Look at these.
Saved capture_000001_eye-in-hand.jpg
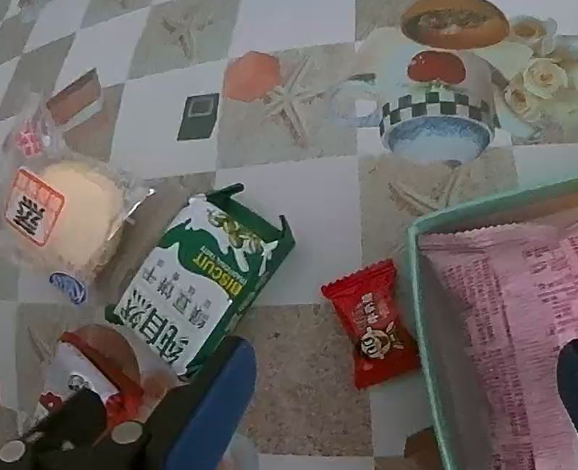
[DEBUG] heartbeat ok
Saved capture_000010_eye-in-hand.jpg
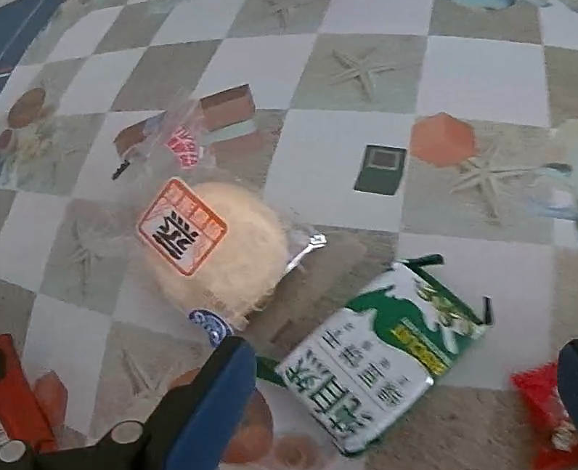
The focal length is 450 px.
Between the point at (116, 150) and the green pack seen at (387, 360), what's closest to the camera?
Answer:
The green pack seen at (387, 360)
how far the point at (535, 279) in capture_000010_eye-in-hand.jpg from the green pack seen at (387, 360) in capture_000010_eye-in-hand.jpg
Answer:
72 mm
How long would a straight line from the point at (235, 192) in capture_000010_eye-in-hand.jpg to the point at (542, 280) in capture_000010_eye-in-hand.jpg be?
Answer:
129 mm
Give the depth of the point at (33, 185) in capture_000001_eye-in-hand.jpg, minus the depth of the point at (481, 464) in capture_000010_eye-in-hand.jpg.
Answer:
39 mm
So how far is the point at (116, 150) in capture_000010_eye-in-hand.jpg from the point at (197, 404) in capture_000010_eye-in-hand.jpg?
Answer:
212 mm
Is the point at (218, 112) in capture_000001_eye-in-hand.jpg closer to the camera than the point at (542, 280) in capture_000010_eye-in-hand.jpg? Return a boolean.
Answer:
False
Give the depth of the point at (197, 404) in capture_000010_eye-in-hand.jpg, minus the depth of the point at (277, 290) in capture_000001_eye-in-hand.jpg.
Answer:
-96 mm
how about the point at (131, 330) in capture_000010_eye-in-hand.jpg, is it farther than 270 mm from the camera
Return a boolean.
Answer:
False
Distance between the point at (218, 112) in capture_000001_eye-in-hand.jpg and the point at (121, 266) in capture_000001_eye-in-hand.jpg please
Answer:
88 mm
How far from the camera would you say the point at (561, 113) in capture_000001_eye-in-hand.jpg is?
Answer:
165 mm
